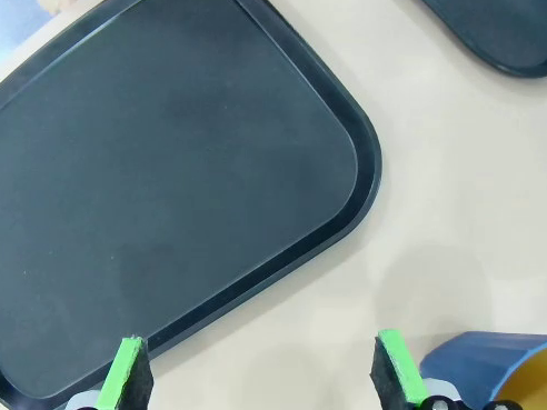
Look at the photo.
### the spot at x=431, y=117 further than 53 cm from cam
No.

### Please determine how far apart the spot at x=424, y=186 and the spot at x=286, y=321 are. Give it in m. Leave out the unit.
0.127

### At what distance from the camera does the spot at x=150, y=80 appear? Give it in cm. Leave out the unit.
28.1

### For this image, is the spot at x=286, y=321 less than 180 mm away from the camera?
No.

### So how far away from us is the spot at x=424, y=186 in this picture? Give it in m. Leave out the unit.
0.255

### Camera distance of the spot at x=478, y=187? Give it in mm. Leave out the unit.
252

